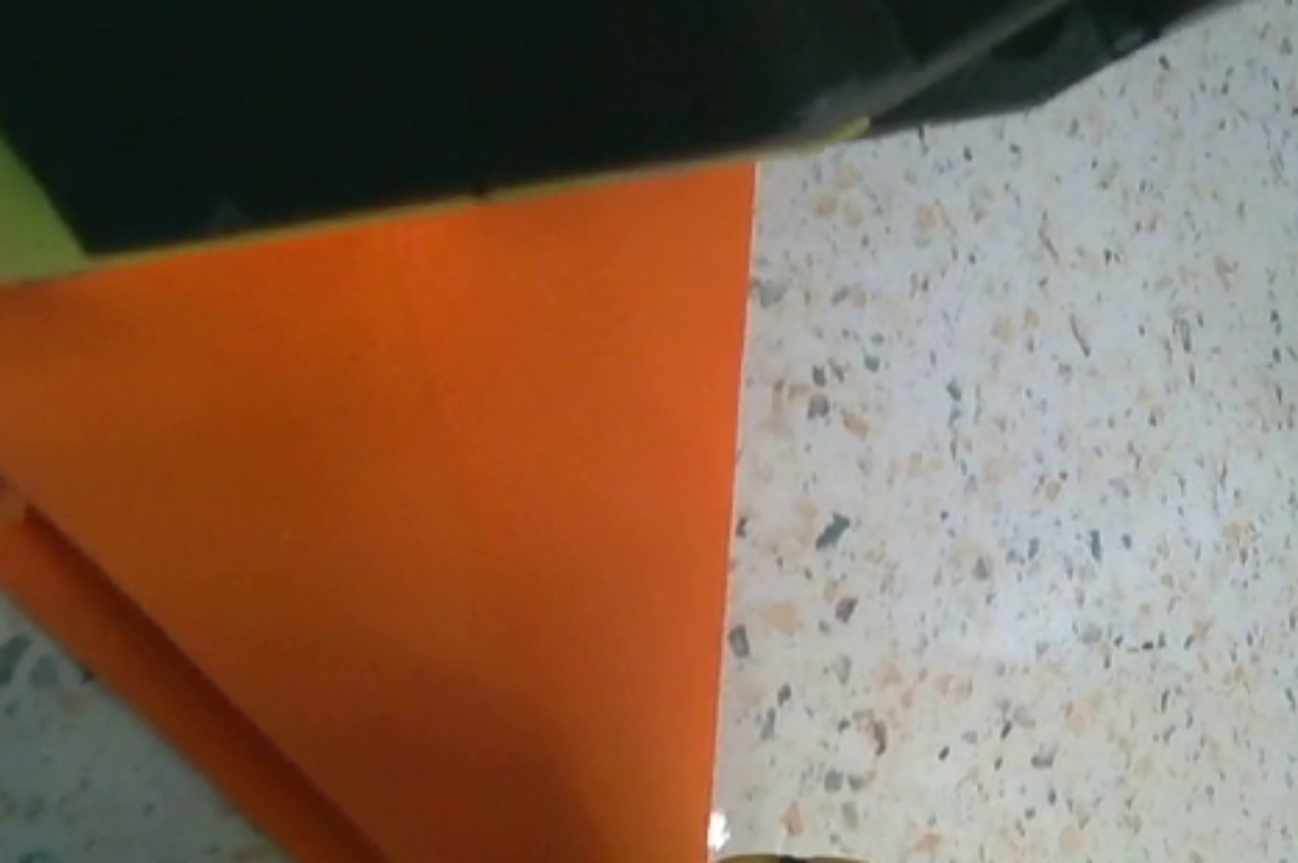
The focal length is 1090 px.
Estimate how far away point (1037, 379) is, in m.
0.150
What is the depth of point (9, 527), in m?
0.079
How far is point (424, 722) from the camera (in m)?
0.096
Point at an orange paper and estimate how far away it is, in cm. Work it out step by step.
Location: (369, 496)
Endpoints: (24, 603), (724, 562)
Span in the image = sqrt((724 - 24)^2 + (603 - 562)^2) = 701 px
Physical span ≈ 6.2 cm
Distance from the camera = focal length * physical span / span in the image = 1090 * 6.2 / 701 = 9.6 cm
